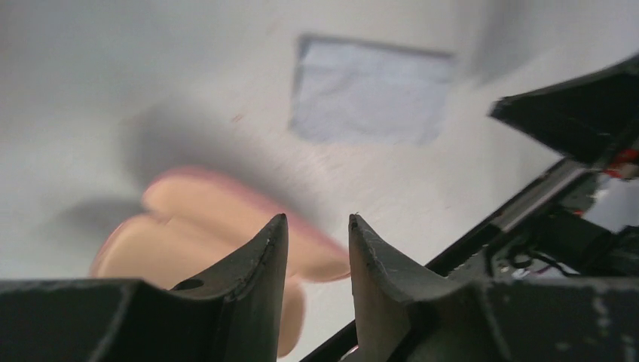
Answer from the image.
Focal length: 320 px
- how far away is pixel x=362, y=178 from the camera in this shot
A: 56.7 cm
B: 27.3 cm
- B
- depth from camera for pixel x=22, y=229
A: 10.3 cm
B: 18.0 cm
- B
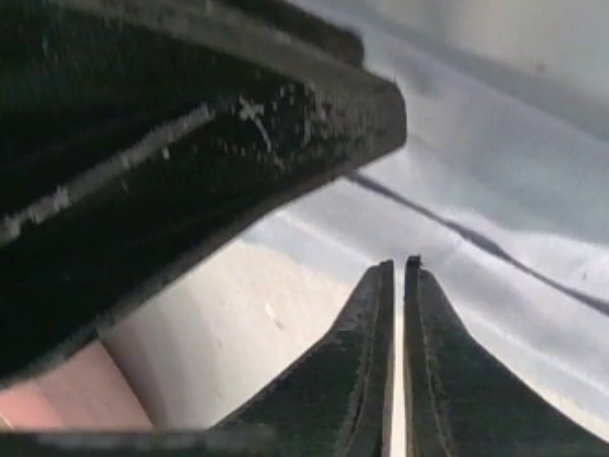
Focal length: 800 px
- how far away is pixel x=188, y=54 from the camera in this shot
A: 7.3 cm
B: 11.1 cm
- B
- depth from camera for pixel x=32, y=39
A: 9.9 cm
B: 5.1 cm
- A
